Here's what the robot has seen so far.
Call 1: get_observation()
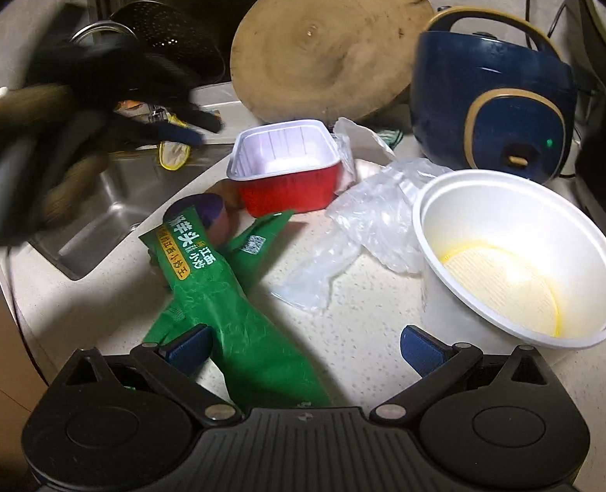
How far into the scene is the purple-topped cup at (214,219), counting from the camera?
25.6cm
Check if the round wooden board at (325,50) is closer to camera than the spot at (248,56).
yes
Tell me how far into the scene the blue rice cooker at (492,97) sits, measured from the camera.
19.3cm
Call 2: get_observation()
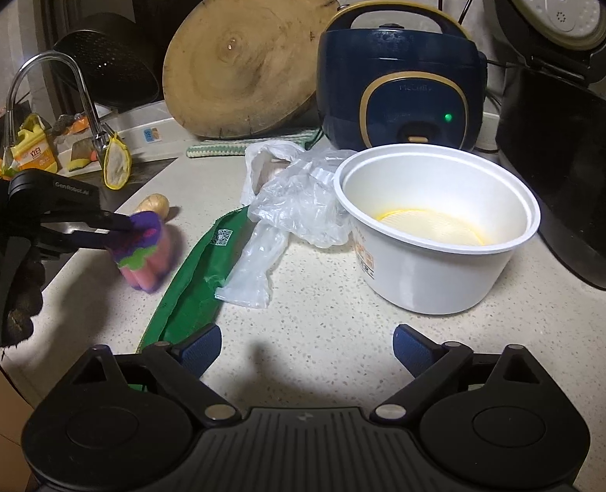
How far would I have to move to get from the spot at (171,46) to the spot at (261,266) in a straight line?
54.3cm
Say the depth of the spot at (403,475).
3.6cm
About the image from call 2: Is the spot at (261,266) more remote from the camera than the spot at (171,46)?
no
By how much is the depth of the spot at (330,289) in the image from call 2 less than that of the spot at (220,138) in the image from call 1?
35.0cm
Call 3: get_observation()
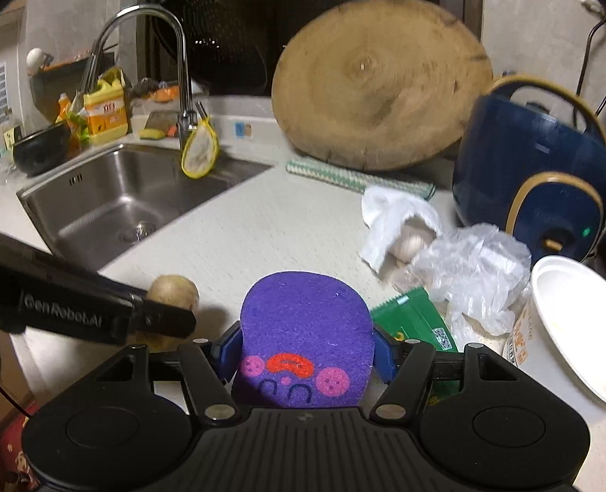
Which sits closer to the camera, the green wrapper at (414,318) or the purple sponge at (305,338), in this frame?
the purple sponge
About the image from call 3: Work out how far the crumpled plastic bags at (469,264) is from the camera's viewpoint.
20.5cm
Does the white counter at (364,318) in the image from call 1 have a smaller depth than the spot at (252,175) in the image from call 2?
yes
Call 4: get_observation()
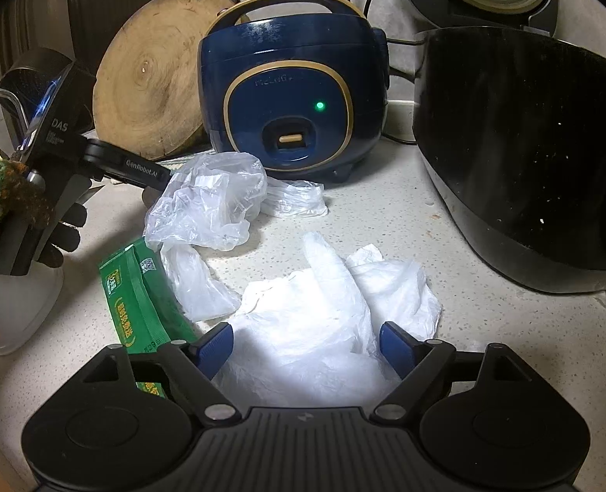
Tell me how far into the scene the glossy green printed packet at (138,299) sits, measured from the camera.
17.5cm
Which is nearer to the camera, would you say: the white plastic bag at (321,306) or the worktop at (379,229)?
the white plastic bag
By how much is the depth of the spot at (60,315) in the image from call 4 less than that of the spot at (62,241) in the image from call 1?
48.0cm
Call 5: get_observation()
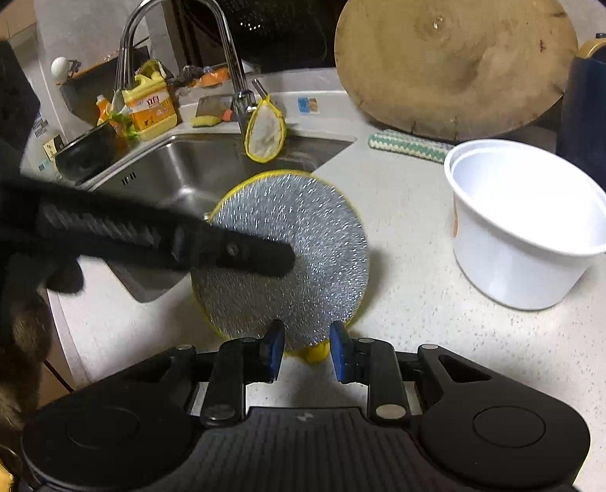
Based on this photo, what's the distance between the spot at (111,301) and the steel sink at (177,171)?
65.5cm
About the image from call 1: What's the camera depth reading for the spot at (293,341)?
18.7cm
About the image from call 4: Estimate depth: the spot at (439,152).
21.4cm
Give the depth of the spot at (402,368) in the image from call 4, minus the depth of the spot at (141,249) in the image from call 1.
-18.7cm
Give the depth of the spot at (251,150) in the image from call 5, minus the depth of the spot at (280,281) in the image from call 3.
37.8cm
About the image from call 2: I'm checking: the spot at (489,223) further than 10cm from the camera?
yes
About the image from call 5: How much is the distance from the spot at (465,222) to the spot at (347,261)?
8.5cm
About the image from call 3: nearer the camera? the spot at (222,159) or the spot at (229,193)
the spot at (229,193)
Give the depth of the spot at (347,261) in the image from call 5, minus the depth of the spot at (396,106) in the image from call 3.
-22.6cm
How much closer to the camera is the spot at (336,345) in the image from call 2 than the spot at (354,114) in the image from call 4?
6.1cm
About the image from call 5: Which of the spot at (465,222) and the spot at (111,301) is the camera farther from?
the spot at (111,301)
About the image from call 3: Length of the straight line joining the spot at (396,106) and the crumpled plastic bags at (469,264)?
29.0cm
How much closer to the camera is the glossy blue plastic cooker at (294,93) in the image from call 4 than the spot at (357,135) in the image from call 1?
4.9cm
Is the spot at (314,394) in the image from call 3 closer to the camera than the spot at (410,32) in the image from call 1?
yes
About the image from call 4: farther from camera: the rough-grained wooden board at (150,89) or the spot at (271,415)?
the rough-grained wooden board at (150,89)
